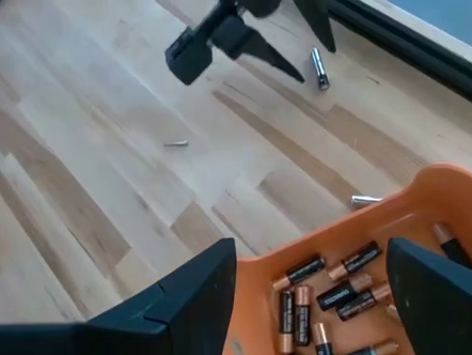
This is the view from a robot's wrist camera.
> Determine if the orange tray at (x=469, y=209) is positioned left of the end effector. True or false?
false
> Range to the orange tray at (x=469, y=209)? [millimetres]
Somewhere near 244 mm.
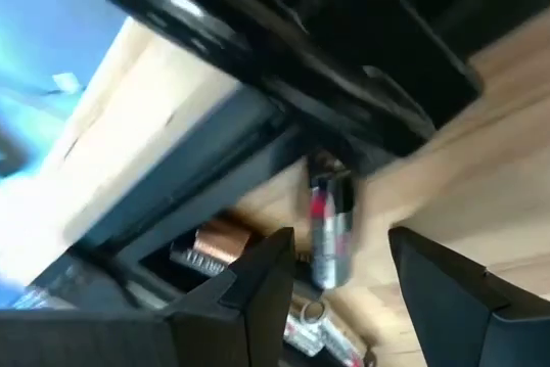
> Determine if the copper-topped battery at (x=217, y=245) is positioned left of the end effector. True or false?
true
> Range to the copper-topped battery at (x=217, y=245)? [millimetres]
Somewhere near 105 mm.
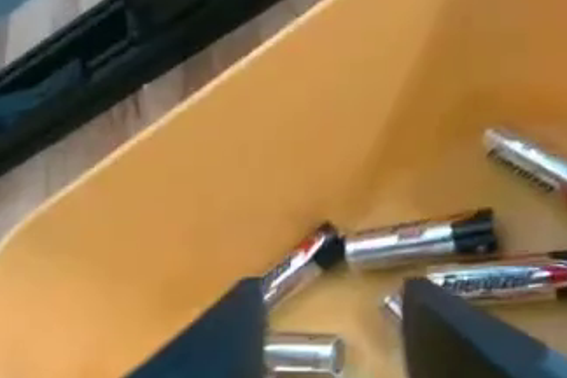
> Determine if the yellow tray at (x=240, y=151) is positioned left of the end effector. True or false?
true
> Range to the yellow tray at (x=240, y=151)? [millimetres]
Somewhere near 182 mm.
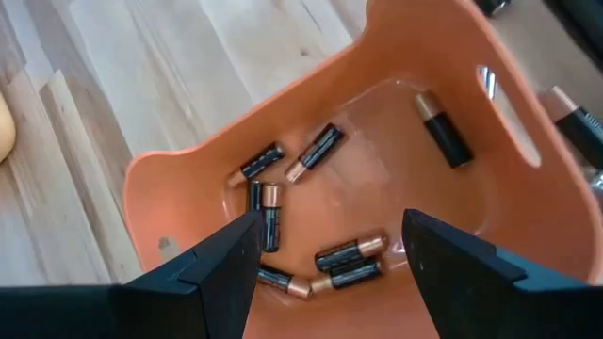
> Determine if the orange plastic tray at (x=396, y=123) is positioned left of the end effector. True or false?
false
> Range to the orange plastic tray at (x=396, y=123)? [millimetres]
Somewhere near 197 mm.
